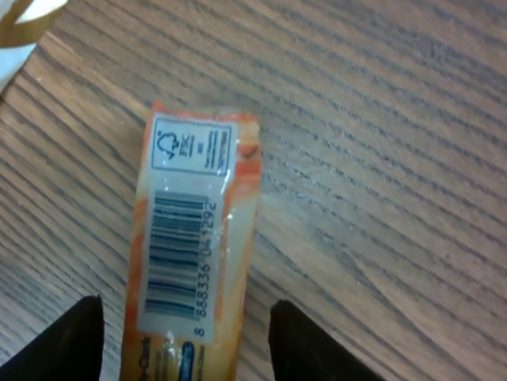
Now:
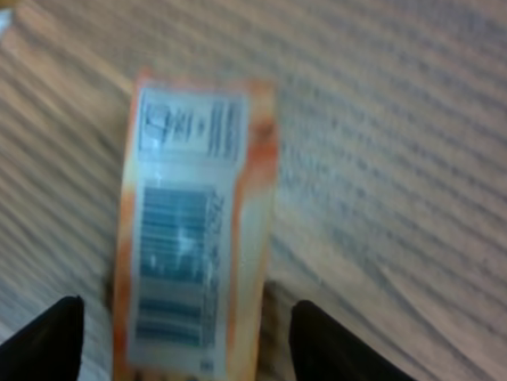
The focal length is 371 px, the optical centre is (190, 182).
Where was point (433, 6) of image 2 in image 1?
[400, 35]
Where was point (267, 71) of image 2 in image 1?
[256, 93]
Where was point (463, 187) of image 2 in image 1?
[427, 192]
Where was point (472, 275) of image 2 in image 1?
[436, 268]
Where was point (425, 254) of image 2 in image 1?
[395, 251]
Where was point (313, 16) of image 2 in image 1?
[296, 45]
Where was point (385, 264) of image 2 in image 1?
[360, 259]
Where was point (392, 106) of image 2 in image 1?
[365, 122]
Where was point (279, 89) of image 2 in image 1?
[267, 108]
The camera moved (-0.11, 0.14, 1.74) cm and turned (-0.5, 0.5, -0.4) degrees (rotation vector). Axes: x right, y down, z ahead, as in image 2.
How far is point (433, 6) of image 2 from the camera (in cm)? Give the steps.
Match in image 1: (400, 35)
Lens distortion: small
Without the rotation = (400, 35) rotated by (0.5, -0.5, 0.4) degrees = (397, 33)
Shift in x = 397 - 433 = -36 px
Pixels from centre = 397 - 190 = 207 px
Depth = (focal length * move right - pixels from centre * move ahead) / shift = (371 * (-0.11) - 207 * 1.74) / (-36) = (-40.81 - 360.18) / (-36) = -400.99 / (-36) = 11.1 cm
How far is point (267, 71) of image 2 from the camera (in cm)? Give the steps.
Match in image 1: (256, 93)
Lens distortion: small
Without the rotation = (256, 93) rotated by (0.5, -0.5, 0.4) degrees = (253, 90)
Shift in y = 90 - 71 = 19 px
Pixels from centre = 90 - 182 = -92 px
Depth = (focal length * move down - pixels from centre * move ahead) / shift = (371 * 0.14 - (-92) * 1.74) / 19 = (51.94 - (-160.08)) / 19 = 212.02 / 19 = 11.2 cm
